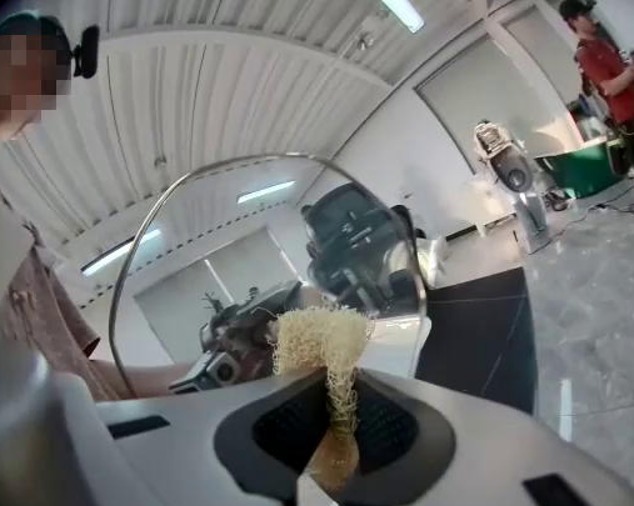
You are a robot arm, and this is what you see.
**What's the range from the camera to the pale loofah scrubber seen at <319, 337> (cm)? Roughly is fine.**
10

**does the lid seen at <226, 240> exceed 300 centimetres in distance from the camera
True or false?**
true

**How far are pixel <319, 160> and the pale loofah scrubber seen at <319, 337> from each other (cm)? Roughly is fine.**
433

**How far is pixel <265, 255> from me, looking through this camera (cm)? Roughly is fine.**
496

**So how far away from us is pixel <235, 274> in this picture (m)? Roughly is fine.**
4.44

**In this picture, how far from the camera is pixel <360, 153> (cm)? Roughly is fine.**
347

